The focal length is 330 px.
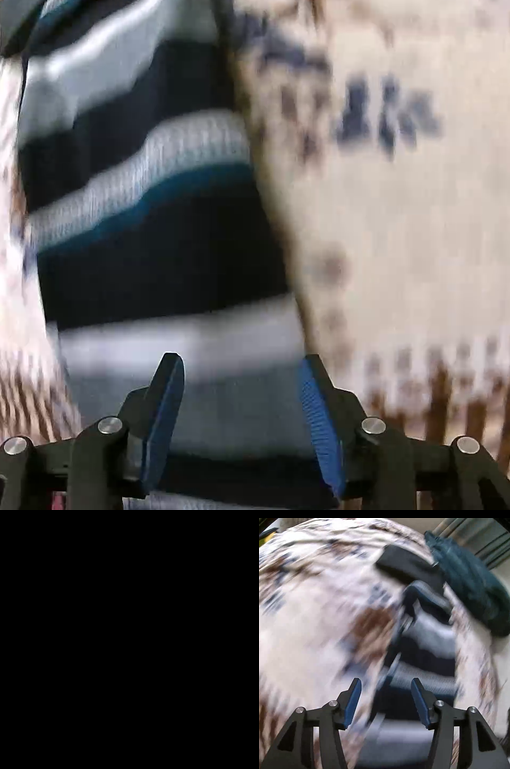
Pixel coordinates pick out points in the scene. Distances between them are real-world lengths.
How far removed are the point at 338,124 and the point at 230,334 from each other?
0.162 metres

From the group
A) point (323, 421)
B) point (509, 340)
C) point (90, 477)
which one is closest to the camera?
point (90, 477)

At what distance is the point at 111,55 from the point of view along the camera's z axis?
0.753ft

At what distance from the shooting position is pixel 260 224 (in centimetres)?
21.1

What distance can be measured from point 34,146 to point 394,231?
0.328m

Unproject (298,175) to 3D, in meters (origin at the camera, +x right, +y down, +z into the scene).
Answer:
(0.032, -0.057, 0.230)

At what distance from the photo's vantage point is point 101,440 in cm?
6.6

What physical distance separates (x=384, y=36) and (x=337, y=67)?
1.93 inches

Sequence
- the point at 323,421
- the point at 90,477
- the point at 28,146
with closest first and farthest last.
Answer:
1. the point at 90,477
2. the point at 323,421
3. the point at 28,146

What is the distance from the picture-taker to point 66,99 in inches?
10.00

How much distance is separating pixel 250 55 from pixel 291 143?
0.292ft

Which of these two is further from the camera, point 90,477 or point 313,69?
point 313,69

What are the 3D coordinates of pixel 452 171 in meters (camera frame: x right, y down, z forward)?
(0.136, -0.059, 0.193)

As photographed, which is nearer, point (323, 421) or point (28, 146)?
point (323, 421)

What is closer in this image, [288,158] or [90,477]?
[90,477]

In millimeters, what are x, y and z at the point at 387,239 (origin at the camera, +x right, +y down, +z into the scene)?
(90, -11, 212)

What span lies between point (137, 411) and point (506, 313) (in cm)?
23.6

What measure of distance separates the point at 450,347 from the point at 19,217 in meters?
0.463

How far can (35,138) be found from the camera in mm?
259

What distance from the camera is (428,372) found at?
20.3 cm

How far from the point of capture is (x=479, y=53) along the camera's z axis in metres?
0.173

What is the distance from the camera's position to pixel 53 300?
0.254 m

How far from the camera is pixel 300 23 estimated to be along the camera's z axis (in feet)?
0.718
